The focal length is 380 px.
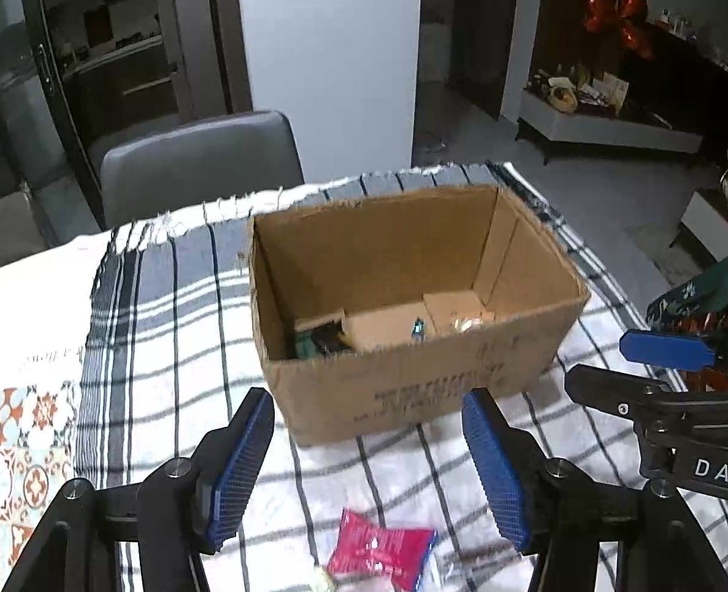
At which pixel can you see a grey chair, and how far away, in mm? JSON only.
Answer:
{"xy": [201, 164], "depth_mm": 579}

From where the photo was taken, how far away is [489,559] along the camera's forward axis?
0.239 m

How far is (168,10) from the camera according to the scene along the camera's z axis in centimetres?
96.7

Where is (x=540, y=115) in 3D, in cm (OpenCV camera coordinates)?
(110.2, -113.5, 198.4)

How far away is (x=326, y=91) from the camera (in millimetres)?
1191

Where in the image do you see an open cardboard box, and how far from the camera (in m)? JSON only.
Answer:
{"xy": [422, 373], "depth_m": 0.247}

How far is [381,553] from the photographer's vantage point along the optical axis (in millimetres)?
239

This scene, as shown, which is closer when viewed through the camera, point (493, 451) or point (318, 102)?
point (493, 451)

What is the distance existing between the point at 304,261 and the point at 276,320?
0.060 meters

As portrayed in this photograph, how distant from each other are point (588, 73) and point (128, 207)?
2717 mm

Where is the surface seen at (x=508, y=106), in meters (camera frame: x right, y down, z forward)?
(1.046, -1.376, 2.350)

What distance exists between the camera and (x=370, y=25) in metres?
1.033

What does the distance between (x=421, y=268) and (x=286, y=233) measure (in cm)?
14.7

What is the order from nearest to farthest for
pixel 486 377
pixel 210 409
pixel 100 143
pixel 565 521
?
pixel 565 521 < pixel 486 377 < pixel 210 409 < pixel 100 143

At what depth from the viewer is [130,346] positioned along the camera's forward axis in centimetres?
39.3

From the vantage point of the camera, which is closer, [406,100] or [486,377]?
[486,377]

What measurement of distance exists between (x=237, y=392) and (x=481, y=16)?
3157mm

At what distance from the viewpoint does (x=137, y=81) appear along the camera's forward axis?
7.653 feet

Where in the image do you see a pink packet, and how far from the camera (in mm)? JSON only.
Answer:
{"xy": [382, 548], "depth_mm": 242}

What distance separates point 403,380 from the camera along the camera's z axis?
250 mm
